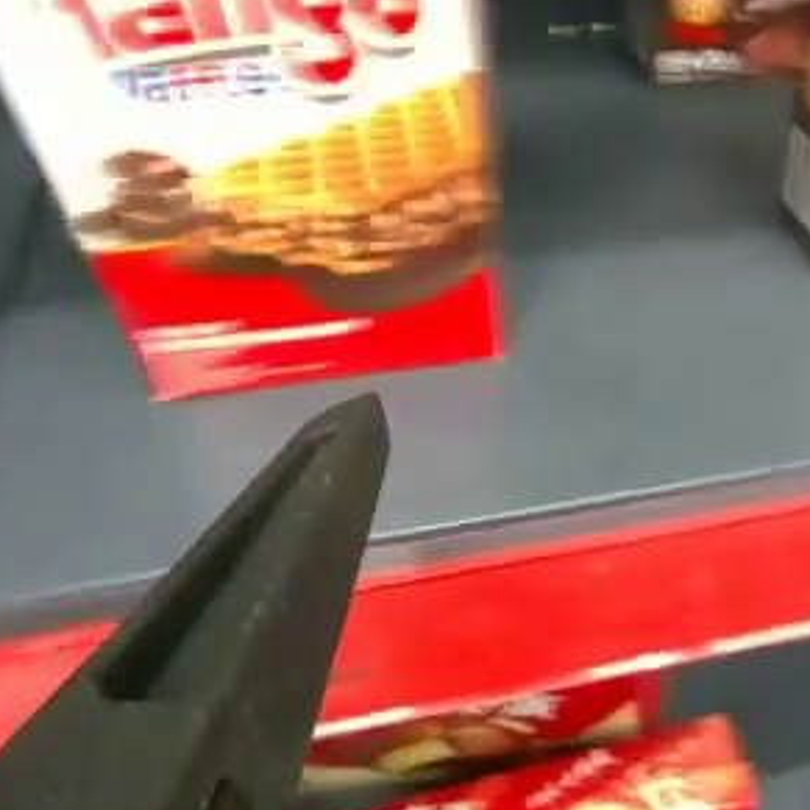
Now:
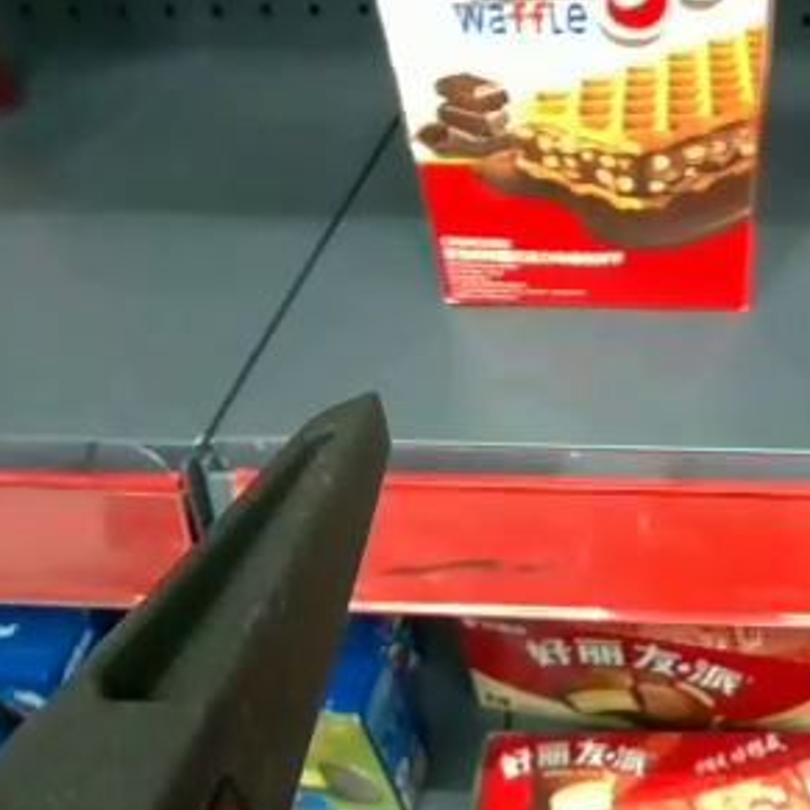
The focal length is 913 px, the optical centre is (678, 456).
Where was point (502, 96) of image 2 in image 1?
[180, 171]
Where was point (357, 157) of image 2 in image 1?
[5, 234]
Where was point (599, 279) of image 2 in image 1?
[336, 349]
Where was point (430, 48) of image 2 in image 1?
[86, 129]
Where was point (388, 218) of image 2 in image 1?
[63, 309]
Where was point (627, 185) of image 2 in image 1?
[346, 248]
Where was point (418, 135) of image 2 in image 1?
[84, 221]
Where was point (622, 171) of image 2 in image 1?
[337, 235]
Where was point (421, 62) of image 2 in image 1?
[76, 144]
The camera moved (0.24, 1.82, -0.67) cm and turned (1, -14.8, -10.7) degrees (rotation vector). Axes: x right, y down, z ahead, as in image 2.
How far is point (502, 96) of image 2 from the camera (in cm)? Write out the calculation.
Match in image 1: (180, 171)
Lens distortion: small
Without the rotation = (180, 171) rotated by (-1, 14.8, 10.7) degrees = (506, 155)
Parallax in y = 155 - 96 = 59 px
Pixels from centre = 155 - 456 = -301 px
Depth = (focal length × move down - pixels from centre × move ahead) / parallax = (913 × 1.82 - (-301) × (-0.67)) / 59 = (1661.66 - 201.67) / 59 = 1459.99 / 59 = 24.7 cm
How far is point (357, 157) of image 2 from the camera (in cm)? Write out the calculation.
Match in image 1: (5, 234)
Lens distortion: too large to triangulate
Depth ≈ 37.6 cm
